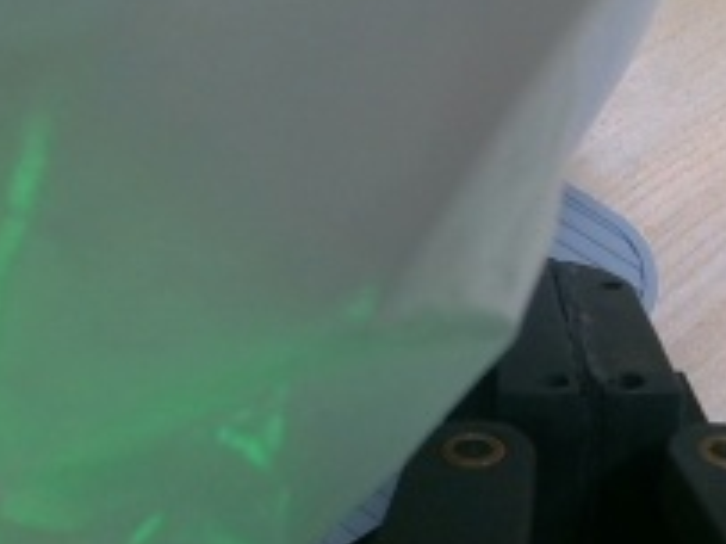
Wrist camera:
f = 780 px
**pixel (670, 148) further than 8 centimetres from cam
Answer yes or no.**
yes

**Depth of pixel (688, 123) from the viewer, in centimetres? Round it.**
Approximately 13 centimetres.

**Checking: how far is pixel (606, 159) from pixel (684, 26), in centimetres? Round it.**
They're about 3 centimetres apart.

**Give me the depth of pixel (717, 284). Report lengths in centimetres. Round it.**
12 centimetres from the camera.

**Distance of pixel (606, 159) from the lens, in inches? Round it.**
Pixel (606, 159) sits about 5 inches away.

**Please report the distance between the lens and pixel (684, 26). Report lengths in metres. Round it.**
0.14 metres, roughly.

